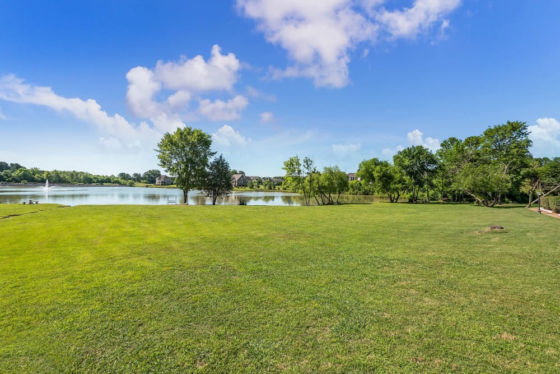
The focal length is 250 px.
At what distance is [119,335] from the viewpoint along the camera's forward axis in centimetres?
379

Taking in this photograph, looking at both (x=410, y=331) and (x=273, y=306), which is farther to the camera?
(x=273, y=306)

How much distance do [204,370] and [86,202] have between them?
136ft

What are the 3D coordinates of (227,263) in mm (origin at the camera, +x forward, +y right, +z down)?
(7141, -1542, 2236)

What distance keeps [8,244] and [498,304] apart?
14.8m

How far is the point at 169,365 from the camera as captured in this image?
321 cm

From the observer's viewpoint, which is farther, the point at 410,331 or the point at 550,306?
the point at 550,306

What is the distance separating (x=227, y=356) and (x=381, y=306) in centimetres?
296

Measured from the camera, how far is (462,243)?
9875 millimetres

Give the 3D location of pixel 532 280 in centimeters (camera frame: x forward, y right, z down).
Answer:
(593, 611, 226)

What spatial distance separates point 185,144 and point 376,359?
35.9 metres

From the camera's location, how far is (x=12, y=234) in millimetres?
10508

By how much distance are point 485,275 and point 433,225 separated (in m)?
9.45

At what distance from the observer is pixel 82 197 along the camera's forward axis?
4406 centimetres

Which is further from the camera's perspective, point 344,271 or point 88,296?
point 344,271

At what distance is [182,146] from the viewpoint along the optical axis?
3469 centimetres

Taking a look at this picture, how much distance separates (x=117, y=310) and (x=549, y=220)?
24.3 meters

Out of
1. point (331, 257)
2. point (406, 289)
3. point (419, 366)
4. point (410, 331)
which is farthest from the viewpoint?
point (331, 257)

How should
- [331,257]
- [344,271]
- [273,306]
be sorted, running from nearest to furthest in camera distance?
[273,306]
[344,271]
[331,257]

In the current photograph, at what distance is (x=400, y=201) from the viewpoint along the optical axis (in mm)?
48906

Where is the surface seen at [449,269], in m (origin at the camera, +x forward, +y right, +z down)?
(6.82, 4.72, 2.29)

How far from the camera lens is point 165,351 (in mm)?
3453

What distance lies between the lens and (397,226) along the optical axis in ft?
47.6
